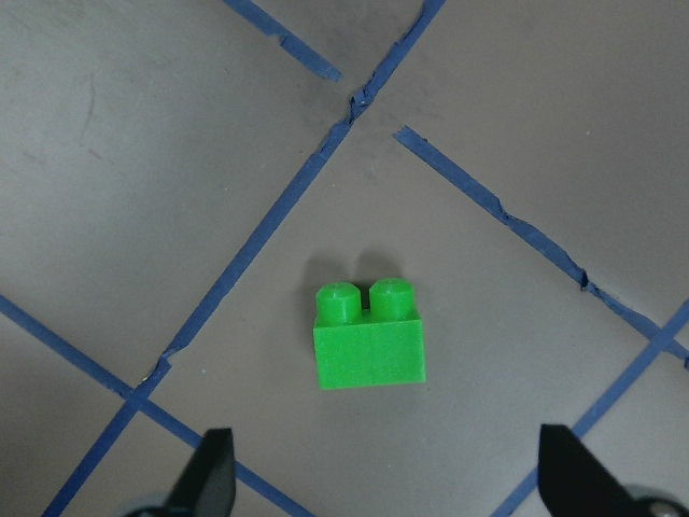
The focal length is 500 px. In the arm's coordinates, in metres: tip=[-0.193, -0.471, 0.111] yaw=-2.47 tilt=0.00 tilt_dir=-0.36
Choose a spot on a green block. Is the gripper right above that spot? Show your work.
Green block: at (366, 337)
Where the gripper would land: (370, 348)
Offset right in the image ≈ -0.002 m
Offset up in the image ≈ 0.005 m
Image right, in the arm's axes = (cos(yaw), sin(yaw)) = (cos(-2.47), sin(-2.47)) = (-0.783, -0.622)
Image up, in the arm's axes = (-sin(yaw), cos(yaw)) = (0.622, -0.783)
Move = offset right · image right + offset up · image up = -0.002 · (-0.783, -0.622) + 0.005 · (0.622, -0.783) = (0.005, -0.003) m
Goal = tip + move = (-0.193, -0.471) + (0.005, -0.003) = (-0.188, -0.474) m
Distance to move = √(0.005² + (-0.003)²) = 0.006 m
Lined up (within 0.02 m)? 0.006 < 0.02, so yes
